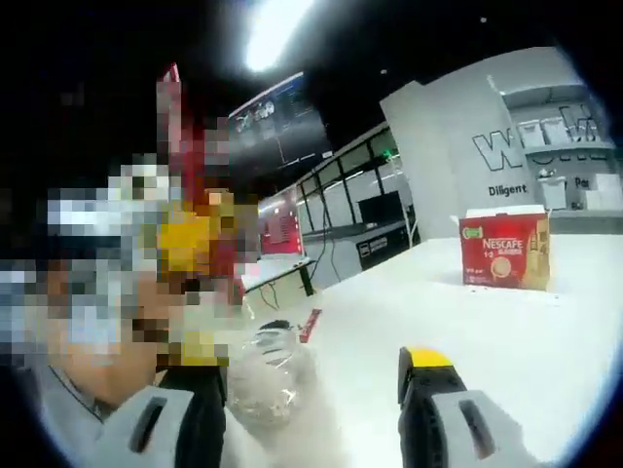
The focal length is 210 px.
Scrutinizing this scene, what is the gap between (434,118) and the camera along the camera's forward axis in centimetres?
184.3

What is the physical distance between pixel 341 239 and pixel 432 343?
2.155m

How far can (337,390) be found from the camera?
25.2 cm

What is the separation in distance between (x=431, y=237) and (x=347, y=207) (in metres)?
2.453

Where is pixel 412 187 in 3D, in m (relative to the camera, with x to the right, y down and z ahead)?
(1.325, -0.859, 2.452)

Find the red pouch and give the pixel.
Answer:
(172, 102)

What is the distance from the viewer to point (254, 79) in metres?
1.543

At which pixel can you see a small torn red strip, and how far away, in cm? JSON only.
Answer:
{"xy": [310, 325], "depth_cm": 48.2}

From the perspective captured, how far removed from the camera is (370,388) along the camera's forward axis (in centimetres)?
23.7

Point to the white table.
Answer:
[545, 331]

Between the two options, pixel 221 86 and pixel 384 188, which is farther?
pixel 384 188

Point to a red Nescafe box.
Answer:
(504, 251)

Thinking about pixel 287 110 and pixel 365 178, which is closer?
pixel 287 110

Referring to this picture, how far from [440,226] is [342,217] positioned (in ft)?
8.839

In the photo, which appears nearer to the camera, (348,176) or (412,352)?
(412,352)

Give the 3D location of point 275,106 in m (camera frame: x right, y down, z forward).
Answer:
(-0.132, -0.506, 0.581)

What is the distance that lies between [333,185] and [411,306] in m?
4.556

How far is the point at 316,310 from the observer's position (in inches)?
22.02

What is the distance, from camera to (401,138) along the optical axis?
7.584ft

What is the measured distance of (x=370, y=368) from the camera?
0.282 metres

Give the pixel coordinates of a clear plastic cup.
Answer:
[263, 375]

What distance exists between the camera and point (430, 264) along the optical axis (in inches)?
26.15
